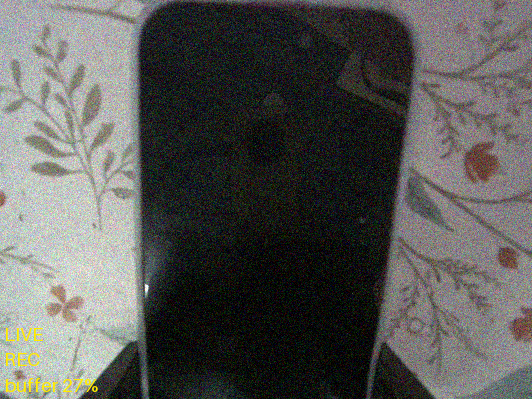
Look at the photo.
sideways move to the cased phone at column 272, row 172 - Right: 0.6 centimeters
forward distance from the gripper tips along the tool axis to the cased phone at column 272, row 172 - 1.8 centimeters
